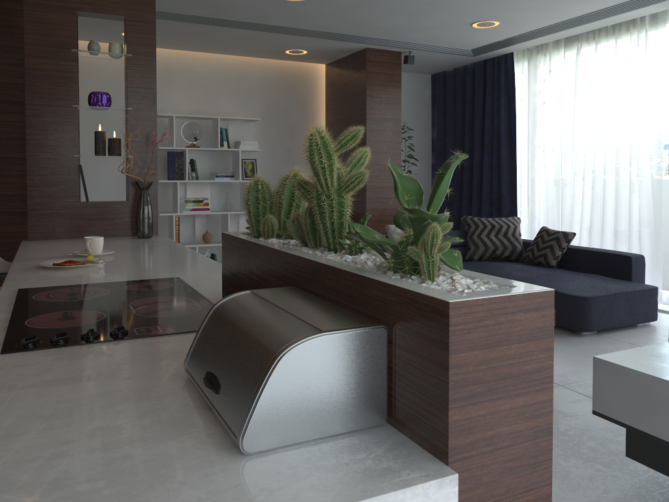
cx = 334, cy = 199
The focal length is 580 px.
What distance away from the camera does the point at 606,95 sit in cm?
555

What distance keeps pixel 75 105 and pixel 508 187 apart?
15.9ft

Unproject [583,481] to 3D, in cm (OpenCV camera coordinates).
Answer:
(92, 104, 213)

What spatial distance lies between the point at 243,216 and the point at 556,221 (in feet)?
11.6

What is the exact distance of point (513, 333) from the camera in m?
0.75

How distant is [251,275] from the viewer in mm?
1390

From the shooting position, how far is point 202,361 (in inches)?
37.7

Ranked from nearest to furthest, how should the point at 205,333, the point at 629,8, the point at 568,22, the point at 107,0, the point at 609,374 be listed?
the point at 205,333 → the point at 609,374 → the point at 107,0 → the point at 629,8 → the point at 568,22

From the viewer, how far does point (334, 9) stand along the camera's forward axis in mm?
4890

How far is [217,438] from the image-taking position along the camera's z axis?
784 millimetres

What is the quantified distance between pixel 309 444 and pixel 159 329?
0.69m

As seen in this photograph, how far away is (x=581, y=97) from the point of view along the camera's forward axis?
5.82m

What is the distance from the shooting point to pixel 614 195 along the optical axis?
215 inches

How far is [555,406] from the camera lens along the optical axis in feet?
9.27

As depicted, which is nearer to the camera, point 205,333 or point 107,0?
point 205,333

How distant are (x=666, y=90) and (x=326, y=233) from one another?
5047 mm

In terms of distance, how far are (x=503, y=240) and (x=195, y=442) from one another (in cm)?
515

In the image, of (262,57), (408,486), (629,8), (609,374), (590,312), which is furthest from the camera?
(262,57)

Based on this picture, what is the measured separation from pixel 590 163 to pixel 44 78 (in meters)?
4.91

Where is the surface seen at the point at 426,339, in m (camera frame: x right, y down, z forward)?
(0.12, 0.18, 0.75)

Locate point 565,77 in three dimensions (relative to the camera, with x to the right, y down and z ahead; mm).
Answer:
(2404, -1270, 6007)

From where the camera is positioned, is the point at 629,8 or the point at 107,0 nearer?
the point at 107,0
